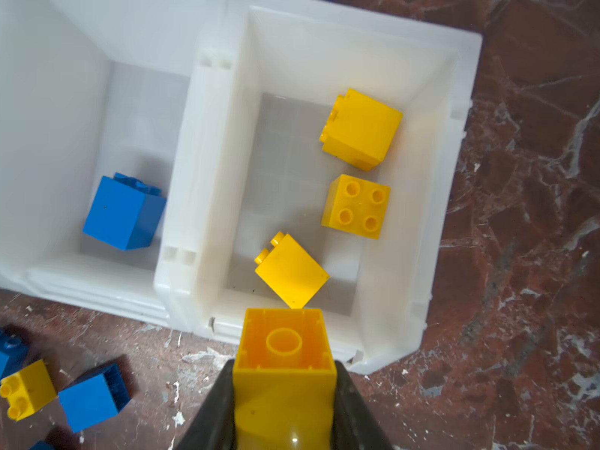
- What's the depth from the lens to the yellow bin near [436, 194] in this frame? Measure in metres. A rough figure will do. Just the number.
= 0.13
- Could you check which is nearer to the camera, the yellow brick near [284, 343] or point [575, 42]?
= yellow brick near [284, 343]
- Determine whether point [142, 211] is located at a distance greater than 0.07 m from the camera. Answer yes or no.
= yes
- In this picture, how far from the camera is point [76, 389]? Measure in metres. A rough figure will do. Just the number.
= 0.18
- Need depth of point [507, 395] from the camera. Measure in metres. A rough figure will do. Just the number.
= 0.21
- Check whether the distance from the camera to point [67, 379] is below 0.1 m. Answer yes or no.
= no
